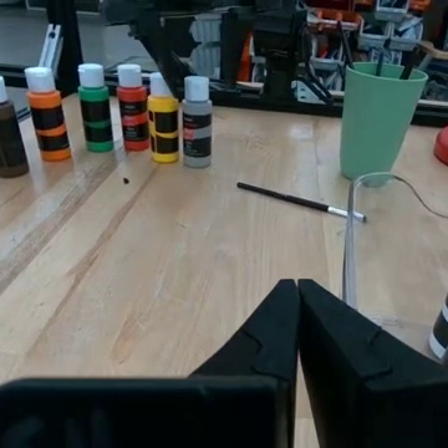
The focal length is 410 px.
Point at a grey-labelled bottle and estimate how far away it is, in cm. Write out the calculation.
Pixel: (197, 105)
Edge pixels: (195, 76), (198, 167)
Apparent span = sqrt((198 - 195)^2 + (167 - 76)^2) = 91 px
Actual span ≈ 10.3 cm
Distance = focal length * actual span / apparent span = 410 * 10.3 / 91 = 46.4 cm
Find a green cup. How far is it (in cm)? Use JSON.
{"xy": [382, 97], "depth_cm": 41.7}
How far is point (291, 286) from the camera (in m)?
0.10
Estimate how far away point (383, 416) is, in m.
0.05
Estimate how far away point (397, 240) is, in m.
0.38
